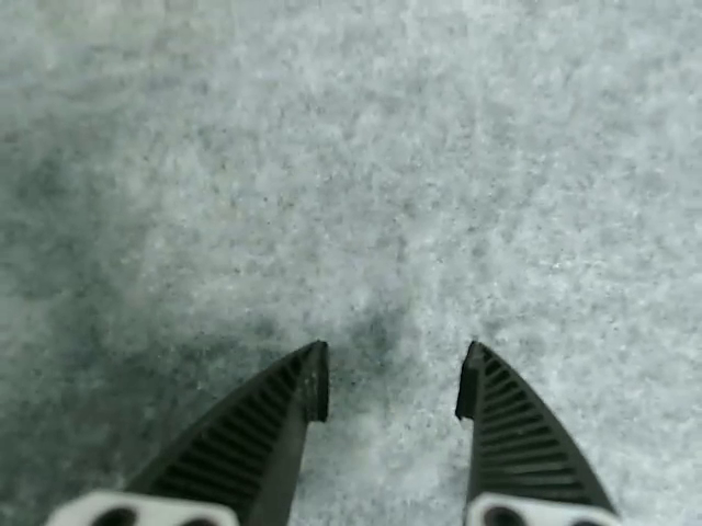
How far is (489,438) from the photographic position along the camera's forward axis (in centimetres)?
9.2

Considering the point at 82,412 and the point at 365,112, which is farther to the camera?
the point at 365,112

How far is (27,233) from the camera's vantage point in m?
0.146

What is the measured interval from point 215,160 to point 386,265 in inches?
2.50

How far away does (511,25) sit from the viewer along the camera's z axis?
0.179 m

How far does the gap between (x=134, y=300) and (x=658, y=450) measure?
15.9 centimetres

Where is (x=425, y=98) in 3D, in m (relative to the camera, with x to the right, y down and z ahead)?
(0.021, -0.056, 0.169)

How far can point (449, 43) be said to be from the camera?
175mm

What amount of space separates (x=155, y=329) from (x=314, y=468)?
0.060 metres

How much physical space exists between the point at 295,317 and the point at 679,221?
0.129m

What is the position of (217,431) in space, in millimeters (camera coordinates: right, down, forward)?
(-27, 31, 92)

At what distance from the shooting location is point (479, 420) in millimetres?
97

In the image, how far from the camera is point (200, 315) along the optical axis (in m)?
0.145

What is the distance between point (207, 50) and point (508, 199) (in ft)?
0.365

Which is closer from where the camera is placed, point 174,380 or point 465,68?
point 174,380

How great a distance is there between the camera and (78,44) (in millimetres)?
163

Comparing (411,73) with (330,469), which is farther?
(411,73)

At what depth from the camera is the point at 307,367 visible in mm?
114

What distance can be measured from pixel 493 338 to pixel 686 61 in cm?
12.9

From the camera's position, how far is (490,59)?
0.175 metres

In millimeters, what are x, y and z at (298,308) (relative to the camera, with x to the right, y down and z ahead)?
(-19, 13, 148)
